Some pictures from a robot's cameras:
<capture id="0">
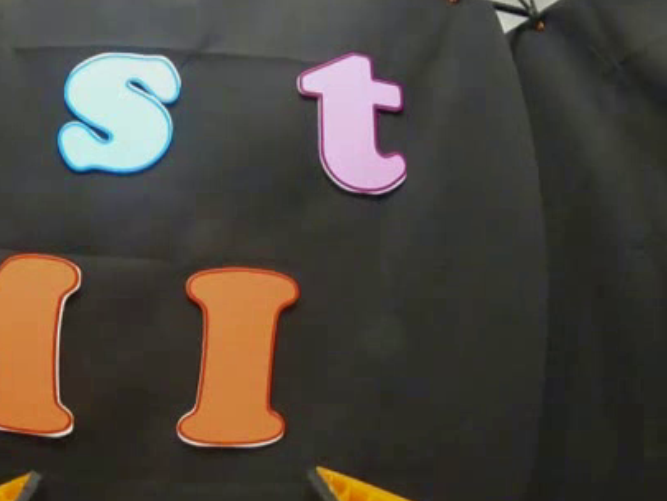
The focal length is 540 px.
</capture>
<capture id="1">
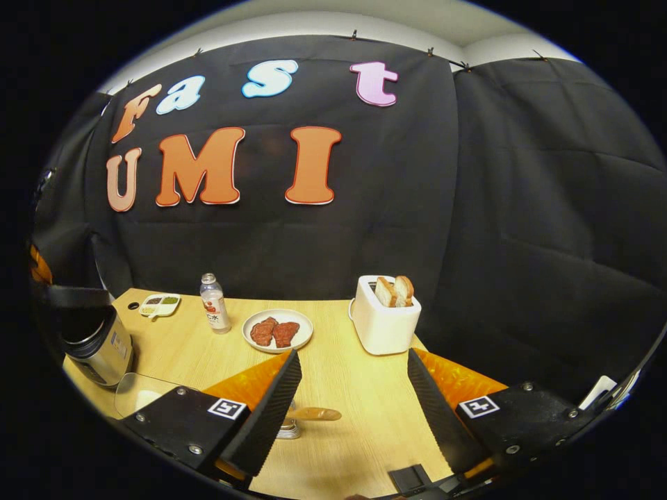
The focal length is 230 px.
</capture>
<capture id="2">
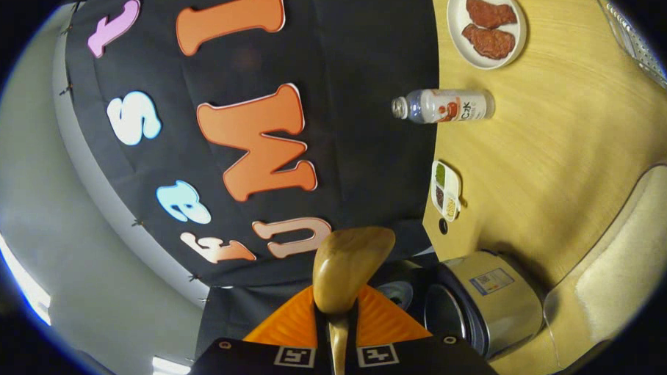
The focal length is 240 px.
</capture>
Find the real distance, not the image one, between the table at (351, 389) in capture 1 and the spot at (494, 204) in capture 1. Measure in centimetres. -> 77.9 cm
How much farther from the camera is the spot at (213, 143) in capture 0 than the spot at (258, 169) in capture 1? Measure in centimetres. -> 13.6 cm
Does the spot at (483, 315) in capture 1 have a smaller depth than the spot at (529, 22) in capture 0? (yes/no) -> yes
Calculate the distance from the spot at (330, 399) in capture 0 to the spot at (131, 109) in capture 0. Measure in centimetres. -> 61.2 cm
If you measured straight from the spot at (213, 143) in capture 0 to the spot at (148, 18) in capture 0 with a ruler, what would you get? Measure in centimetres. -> 31.0 cm
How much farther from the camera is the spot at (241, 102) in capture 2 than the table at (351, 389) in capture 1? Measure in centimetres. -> 19.0 cm
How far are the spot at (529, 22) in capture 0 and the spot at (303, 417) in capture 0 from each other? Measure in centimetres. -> 115.6 cm
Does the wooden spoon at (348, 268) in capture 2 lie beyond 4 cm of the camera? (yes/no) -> yes
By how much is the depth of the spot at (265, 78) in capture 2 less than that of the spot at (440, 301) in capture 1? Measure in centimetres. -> 32.3 cm
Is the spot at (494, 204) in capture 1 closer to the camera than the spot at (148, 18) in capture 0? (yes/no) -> yes
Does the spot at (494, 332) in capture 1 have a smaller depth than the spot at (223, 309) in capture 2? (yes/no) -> yes
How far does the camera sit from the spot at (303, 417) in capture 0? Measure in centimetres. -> 77.7 cm
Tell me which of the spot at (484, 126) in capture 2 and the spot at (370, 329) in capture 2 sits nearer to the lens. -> the spot at (370, 329) in capture 2
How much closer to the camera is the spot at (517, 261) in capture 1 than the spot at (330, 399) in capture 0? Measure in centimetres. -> 26.6 cm
